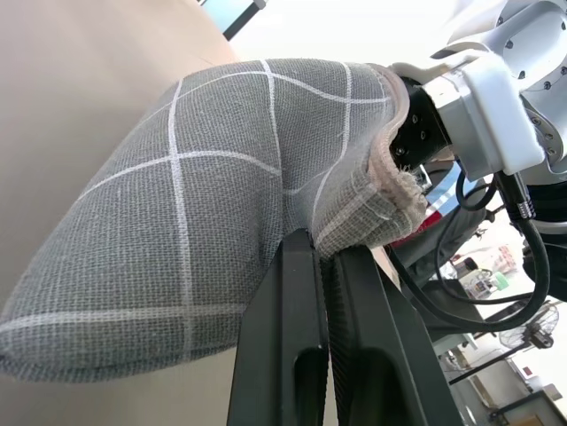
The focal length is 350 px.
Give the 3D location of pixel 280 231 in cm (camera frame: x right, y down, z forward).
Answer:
(-0.2, 0.5, 10.6)

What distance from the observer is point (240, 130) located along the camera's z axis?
0.121 meters

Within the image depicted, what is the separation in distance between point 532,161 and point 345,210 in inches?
3.40

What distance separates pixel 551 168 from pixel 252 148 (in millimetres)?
206

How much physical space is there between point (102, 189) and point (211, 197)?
33 millimetres

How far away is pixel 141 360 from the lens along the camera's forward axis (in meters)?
0.079

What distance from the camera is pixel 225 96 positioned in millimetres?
131

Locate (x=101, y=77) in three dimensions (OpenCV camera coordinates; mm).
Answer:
(-109, -81, 203)

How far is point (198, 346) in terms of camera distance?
85 millimetres

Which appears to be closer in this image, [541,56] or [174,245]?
[174,245]

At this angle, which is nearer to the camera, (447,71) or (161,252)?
(161,252)

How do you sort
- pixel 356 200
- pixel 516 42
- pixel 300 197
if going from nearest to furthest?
pixel 356 200 < pixel 300 197 < pixel 516 42

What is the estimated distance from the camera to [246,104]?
5.14 inches

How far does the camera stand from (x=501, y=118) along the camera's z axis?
11.6 cm

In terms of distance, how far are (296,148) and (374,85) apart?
0.050 meters

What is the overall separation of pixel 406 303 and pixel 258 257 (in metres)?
0.042

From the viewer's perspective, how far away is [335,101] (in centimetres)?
14.0

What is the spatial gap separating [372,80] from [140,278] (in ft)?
0.406

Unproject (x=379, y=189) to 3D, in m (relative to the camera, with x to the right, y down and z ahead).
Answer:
(0.020, -0.006, 0.077)

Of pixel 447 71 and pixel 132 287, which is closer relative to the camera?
pixel 132 287

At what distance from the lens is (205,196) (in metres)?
0.097

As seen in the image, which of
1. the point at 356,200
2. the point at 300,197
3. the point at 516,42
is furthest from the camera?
the point at 516,42

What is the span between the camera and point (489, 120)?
11.7 centimetres
